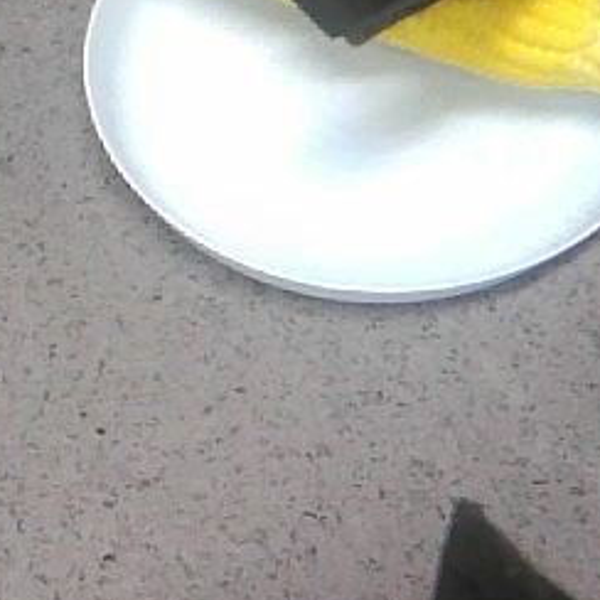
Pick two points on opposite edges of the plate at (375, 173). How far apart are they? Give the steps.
True span ≈ 16.1 cm
Edge pixels: (83, 70), (594, 231)
Span in the image = √((594 − 83)² + (231 − 70)²) = 536 px
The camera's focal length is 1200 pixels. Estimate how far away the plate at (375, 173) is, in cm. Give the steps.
Distance = focal length × true span ÷ span in the image = 1200 × 16.1 ÷ 536 = 36.0 cm
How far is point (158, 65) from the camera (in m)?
0.397
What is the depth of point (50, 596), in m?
0.315
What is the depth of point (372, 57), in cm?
39.5
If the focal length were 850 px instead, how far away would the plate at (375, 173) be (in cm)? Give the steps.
Distance = focal length × true span ÷ span in the image = 850 × 16.1 ÷ 536 = 25.5 cm
